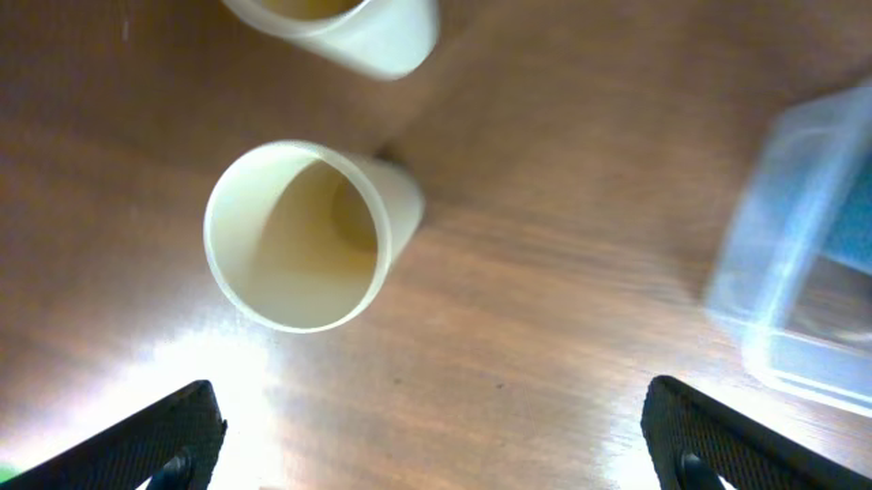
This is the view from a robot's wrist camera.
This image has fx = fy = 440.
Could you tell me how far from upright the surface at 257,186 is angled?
~4 degrees
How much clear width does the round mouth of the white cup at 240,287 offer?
~85 mm
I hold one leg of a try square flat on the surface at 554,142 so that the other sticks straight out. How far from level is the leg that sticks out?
~90 degrees
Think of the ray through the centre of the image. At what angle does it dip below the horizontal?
~76 degrees
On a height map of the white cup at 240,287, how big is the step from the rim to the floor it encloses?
~163 mm
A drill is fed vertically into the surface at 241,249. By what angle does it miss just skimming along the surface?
~7 degrees
